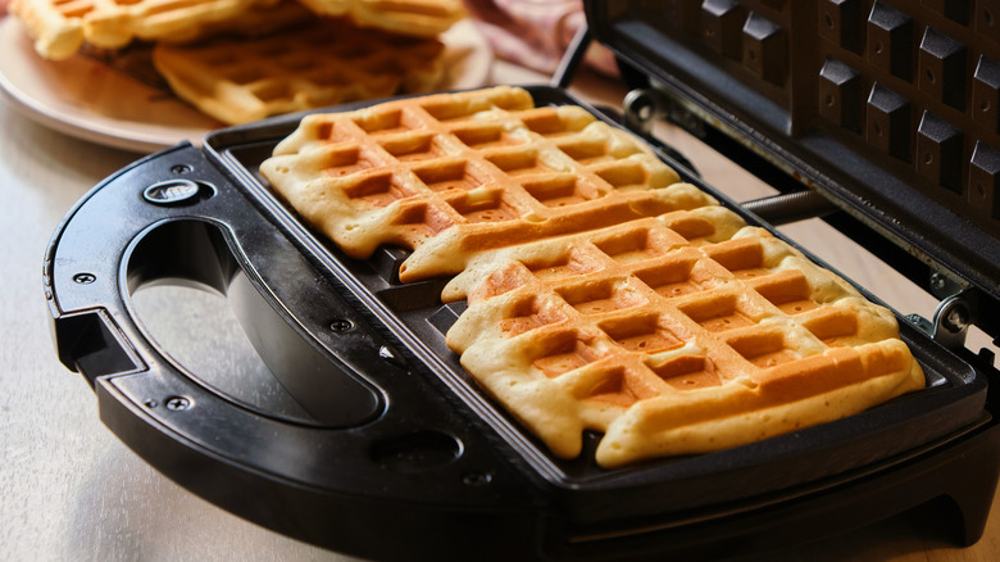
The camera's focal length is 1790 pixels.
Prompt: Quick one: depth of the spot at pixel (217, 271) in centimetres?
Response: Roughly 62.9 cm.

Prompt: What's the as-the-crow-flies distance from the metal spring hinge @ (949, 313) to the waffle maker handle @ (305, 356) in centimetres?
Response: Just about 20.6 cm.

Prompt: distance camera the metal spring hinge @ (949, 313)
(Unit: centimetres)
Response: Approximately 57.7 cm.

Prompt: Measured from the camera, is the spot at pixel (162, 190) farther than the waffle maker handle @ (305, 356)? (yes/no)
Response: yes

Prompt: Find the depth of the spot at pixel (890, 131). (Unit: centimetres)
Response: It's roughly 60.5 cm from the lens.

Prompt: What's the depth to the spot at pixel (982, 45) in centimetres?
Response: Close to 55.4 cm.

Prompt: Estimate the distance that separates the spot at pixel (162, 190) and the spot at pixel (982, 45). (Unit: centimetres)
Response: Somewhere around 28.8 cm.

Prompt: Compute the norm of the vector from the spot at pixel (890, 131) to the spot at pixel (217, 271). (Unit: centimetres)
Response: That's roughly 23.7 cm.

